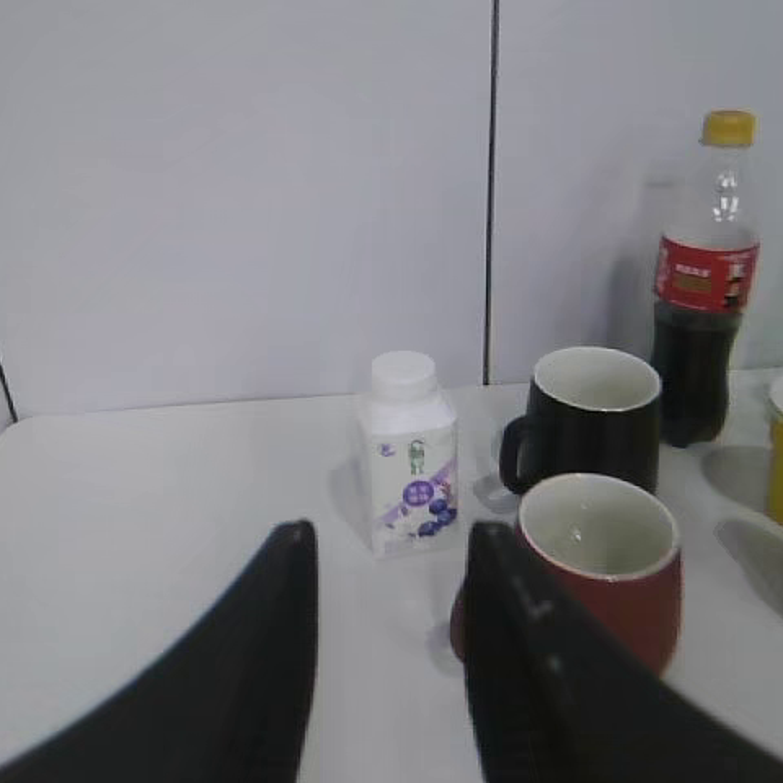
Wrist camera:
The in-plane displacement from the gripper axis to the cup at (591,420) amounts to 129 mm right and 136 mm down.
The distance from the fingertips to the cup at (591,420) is 393 mm.
